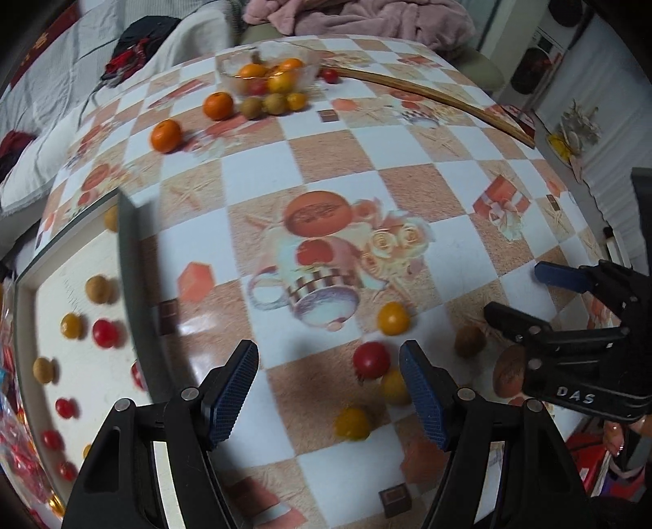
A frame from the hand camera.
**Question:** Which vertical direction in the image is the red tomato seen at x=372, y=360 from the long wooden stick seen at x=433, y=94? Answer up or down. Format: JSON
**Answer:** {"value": "down"}

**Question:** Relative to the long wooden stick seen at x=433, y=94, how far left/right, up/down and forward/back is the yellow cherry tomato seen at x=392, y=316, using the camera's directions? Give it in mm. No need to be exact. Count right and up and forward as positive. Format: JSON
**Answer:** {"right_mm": -108, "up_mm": -280, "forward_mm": -112}

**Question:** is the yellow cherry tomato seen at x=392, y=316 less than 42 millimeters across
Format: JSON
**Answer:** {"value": true}

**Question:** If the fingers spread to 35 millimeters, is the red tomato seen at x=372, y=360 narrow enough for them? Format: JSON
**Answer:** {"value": true}

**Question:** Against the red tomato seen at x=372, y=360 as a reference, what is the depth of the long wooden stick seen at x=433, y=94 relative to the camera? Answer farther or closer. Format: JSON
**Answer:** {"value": "farther"}

